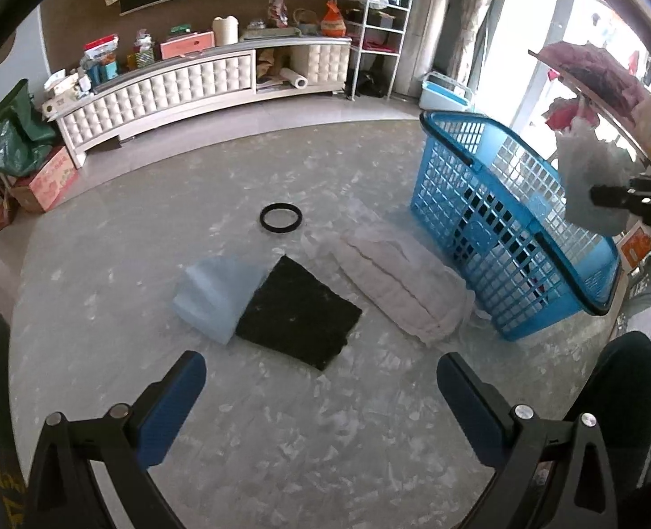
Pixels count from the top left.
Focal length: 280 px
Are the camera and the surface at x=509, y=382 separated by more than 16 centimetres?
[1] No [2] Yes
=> 2
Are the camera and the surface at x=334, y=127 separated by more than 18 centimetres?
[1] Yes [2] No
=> 1
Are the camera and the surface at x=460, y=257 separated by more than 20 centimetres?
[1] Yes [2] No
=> 1
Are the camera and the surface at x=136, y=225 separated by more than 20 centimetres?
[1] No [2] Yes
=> 2
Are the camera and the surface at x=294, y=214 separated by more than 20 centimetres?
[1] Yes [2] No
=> 1
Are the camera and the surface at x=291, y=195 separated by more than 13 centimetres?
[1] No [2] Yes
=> 2
